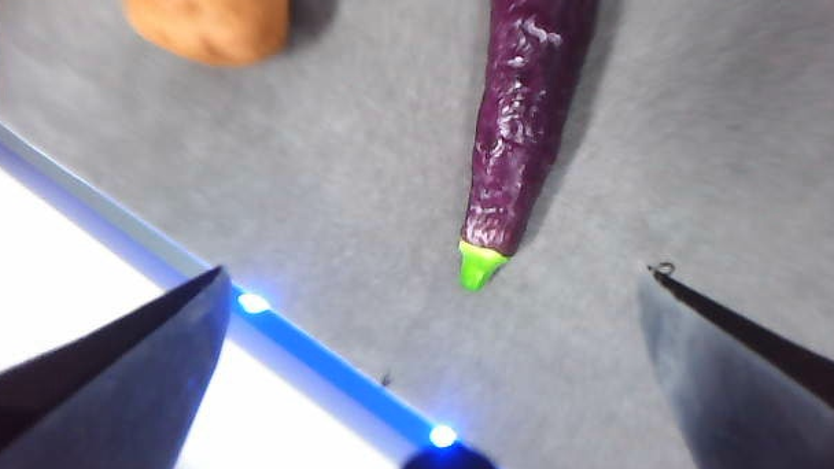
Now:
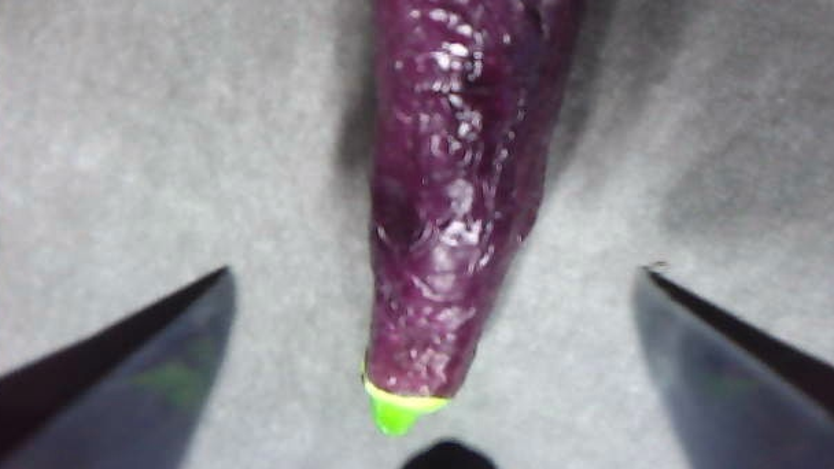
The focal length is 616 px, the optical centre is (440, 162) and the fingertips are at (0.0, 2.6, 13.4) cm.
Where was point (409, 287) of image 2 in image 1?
[489, 175]
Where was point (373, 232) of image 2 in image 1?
[474, 148]
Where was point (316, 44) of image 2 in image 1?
[460, 74]
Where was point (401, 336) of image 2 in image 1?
[482, 207]
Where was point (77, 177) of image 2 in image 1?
[332, 135]
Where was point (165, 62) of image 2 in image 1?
[389, 79]
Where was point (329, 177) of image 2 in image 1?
[457, 144]
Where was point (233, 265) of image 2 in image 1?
[399, 189]
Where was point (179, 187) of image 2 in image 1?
[382, 143]
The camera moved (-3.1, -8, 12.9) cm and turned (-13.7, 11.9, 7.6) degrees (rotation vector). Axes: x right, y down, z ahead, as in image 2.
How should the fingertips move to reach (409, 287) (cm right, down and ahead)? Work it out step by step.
Match in image 1: (489, 175)
Lens distortion: small
With the camera's turn undone = (489, 175) rotated by (13.7, -11.9, -7.6) degrees = (351, 27)
Disparity in y = 27 − 287 = -260 px
Pixels from centre = 27 − 162 = -135 px
Depth = (focal length × move down − pixels from centre × move ahead) ÷ disparity = (616 × (-8) − (-135) × 12.9) ÷ (-260) = (-4928 − (-1741.5)) ÷ (-260) = -3186.5 ÷ (-260) = 12.3 cm
Right of the camera = (x − centre x) × depth ÷ focal length = (409 − 440) × 12.3 ÷ 616 = -0.6 cm
Down from the camera = (y − centre y) × depth ÷ focal length = (287 − 162) × 12.3 ÷ 616 = 2.5 cm
From the fingertips = (right, down, depth) − fingertips = (-0.6, 2.5, 12.3) − (0.0, 2.6, 13.4) = (-0.6, -0.1, -1.1) cm
Between the fingers? yes
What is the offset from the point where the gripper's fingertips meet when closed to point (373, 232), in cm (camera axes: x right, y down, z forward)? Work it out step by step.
Match in image 1: (474, 148)
Lens distortion: small
With the camera's turn undone = (474, 148) rotated by (13.7, -11.9, -7.6) degrees = (332, 0)
Disparity in y = 0 − 232 = -232 px
Pixels from centre = 0 − 162 = -162 px
Depth = (focal length × move down − pixels from centre × move ahead) ÷ disparity = (616 × (-8) − (-162) × 12.9) ÷ (-232) = (-4928 − (-2089.8)) ÷ (-232) = -2838.2 ÷ (-232) = 12.2 cm
Right of the camera = (x − centre x) × depth ÷ focal length = (373 − 440) × 12.2 ÷ 616 = -1.3 cm
Down from the camera = (y − centre y) × depth ÷ focal length = (232 − 162) × 12.2 ÷ 616 = 1.4 cm
From the fingertips = (right, down, depth) − fingertips = (-1.3, 1.4, 12.2) − (0.0, 2.6, 13.4) = (-1.3, -1.2, -1.2) cm
Between the fingers? maybe
